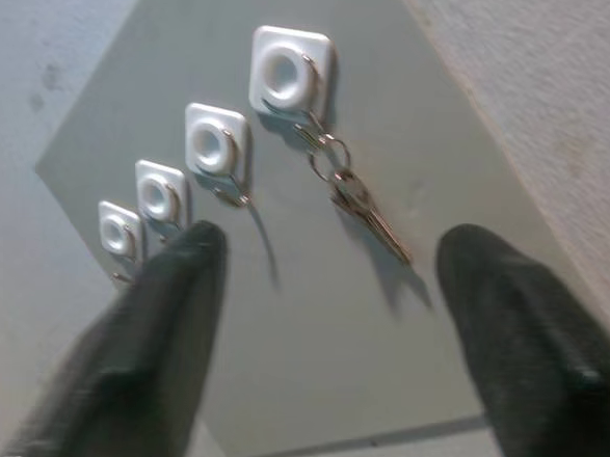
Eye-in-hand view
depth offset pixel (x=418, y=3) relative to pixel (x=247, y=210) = -3 inches
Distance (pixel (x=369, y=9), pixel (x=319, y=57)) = 1 inch
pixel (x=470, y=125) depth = 7 inches
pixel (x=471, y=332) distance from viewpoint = 3 inches
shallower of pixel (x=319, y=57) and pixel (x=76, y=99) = pixel (x=319, y=57)
